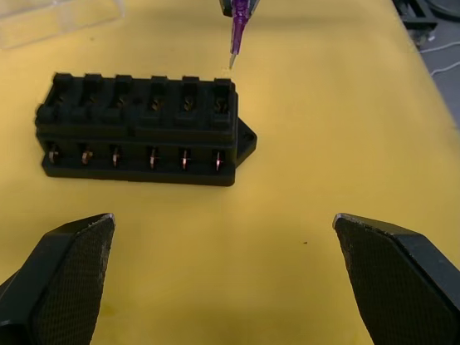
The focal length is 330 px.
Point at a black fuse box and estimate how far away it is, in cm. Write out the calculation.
Pixel: (159, 129)
Endpoints: (35, 122), (254, 134)
Size in pixels = sqrt((254 - 35)^2 + (134 - 122)^2) = 219 px
Real size: about 10.2 cm
Depth = focal length * real size / size in pixels = 330 * 10.2 / 219 = 15.4 cm
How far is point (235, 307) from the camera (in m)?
0.120
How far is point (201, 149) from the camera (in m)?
0.144
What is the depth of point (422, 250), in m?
0.070
